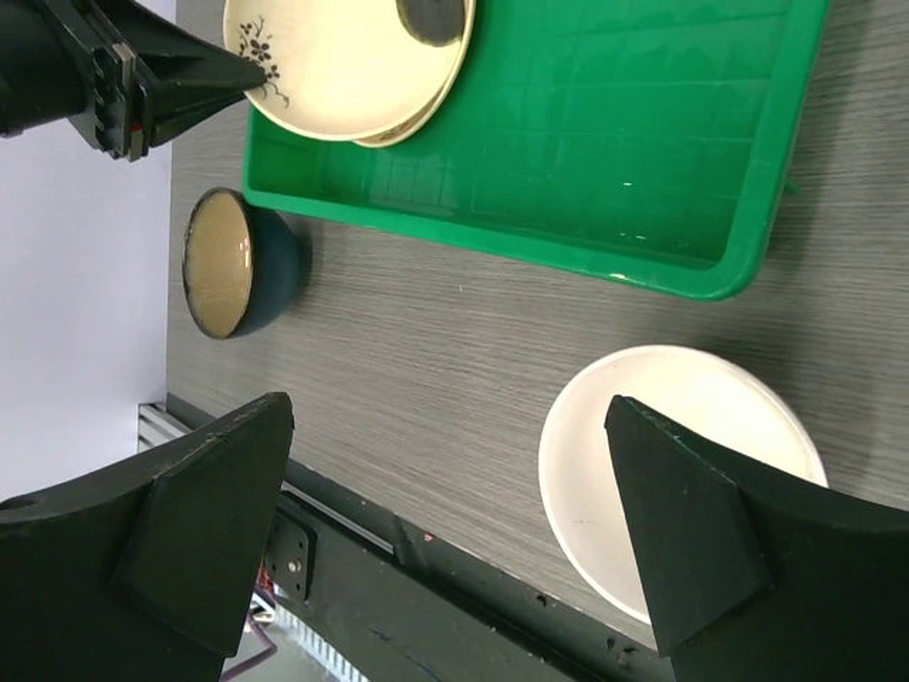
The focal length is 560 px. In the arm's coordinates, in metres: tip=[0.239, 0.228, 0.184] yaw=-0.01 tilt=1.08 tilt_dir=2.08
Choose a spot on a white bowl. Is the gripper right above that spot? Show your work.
White bowl: at (699, 390)
Going straight down, the gripper lands at: (646, 381)
Gap right in the image ≈ 0.015 m
Gap up in the image ≈ -0.004 m
Image right, in the arm's axes = (cos(yaw), sin(yaw)) = (cos(-0.01), sin(-0.01)) = (1.000, -0.010)
Image up, in the arm's axes = (-sin(yaw), cos(yaw)) = (0.010, 1.000)
Move = gap right * image right + gap up * image up = 0.015 * (1.000, -0.010) + (-0.004) * (0.010, 1.000) = (0.015, -0.004) m
Target = tip + move = (0.239, 0.228) + (0.015, -0.004) = (0.254, 0.224) m
Distance to move = sqrt(0.015^2 + (-0.004)^2) = 0.016 m
Lined up (within 0.02 m)? 0.016 < 0.02, so yes
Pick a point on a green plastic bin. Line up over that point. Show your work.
Green plastic bin: at (611, 138)
Going straight down, the gripper lands at: (646, 381)
Gap right in the image ≈ -0.034 m
Gap up in the image ≈ 0.124 m
Image right, in the arm's axes = (cos(yaw), sin(yaw)) = (cos(-0.01), sin(-0.01)) = (1.000, -0.010)
Image up, in the arm's axes = (-sin(yaw), cos(yaw)) = (0.010, 1.000)
Move = gap right * image right + gap up * image up = -0.034 * (1.000, -0.010) + 0.124 * (0.010, 1.000) = (-0.033, 0.124) m
Target = tip + move = (0.239, 0.228) + (-0.033, 0.124) = (0.206, 0.352) m
Distance to move = sqrt((-0.033)^2 + 0.124^2) = 0.128 m
Lined up before moving (within 0.02 m)? 0.128 >= 0.02, so no
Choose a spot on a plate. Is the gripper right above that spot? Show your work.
Plate: at (348, 70)
Going straight down, the gripper lands at: (646, 381)
Gap right in the image ≈ -0.196 m
Gap up in the image ≈ 0.194 m
Image right, in the arm's axes = (cos(yaw), sin(yaw)) = (cos(-0.01), sin(-0.01)) = (1.000, -0.010)
Image up, in the arm's axes = (-sin(yaw), cos(yaw)) = (0.010, 1.000)
Move = gap right * image right + gap up * image up = -0.196 * (1.000, -0.010) + 0.194 * (0.010, 1.000) = (-0.194, 0.196) m
Target = tip + move = (0.239, 0.228) + (-0.194, 0.196) = (0.045, 0.424) m
Distance to move = sqrt((-0.194)^2 + 0.196^2) = 0.276 m
Lined up (within 0.02 m)? 0.276 >= 0.02, so no
